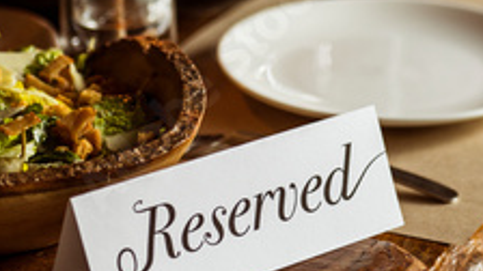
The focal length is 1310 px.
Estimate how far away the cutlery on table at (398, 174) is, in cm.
100.9
